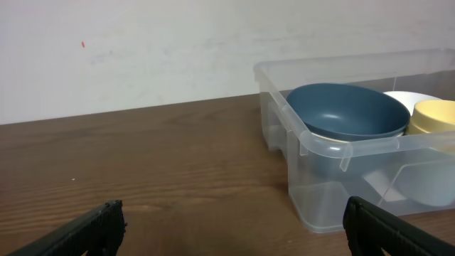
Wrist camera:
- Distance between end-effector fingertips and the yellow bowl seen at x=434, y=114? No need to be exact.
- 28 centimeters.
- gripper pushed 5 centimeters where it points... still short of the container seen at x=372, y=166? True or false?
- True.
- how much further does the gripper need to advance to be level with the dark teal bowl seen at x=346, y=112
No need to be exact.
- The dark teal bowl seen at x=346, y=112: 30 centimeters.
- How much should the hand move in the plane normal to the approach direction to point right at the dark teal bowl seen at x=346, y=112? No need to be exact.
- Move the gripper 20 centimeters right and 8 centimeters down.
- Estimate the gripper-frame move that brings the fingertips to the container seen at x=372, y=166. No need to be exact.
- Using the gripper's own axes, the move from the fingertips to the container seen at x=372, y=166 is 13 centimeters right, 5 centimeters down and 10 centimeters forward.
